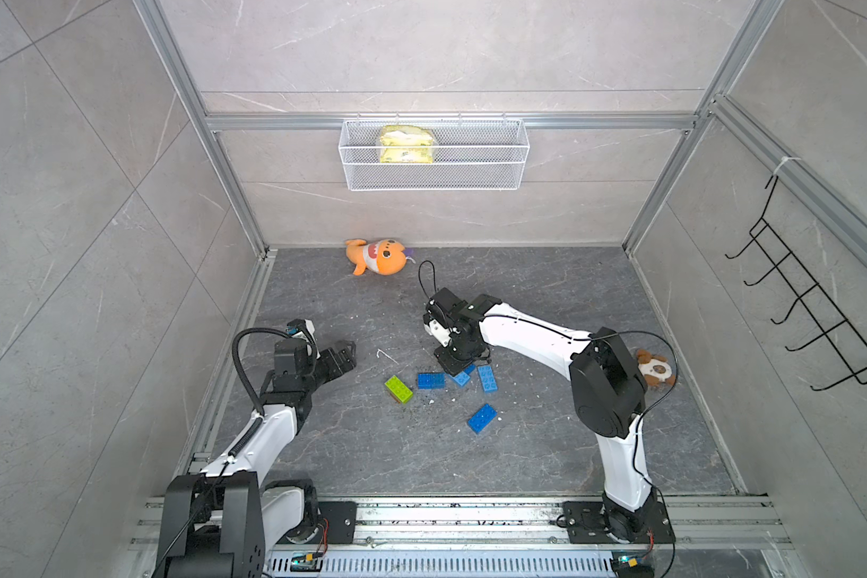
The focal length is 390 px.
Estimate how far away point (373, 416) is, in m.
0.891
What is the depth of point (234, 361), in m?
0.662
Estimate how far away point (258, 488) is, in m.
0.446
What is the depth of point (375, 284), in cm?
114.0
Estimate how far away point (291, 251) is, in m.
1.230
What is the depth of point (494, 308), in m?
0.669
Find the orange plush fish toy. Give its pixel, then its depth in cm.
(387, 257), 108.3 cm
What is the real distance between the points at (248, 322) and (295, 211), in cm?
35.5
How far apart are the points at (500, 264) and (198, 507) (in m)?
0.945
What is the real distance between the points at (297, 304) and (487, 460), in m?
0.648
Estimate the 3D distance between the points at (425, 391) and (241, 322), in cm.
58.2
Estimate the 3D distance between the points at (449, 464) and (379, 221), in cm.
71.2
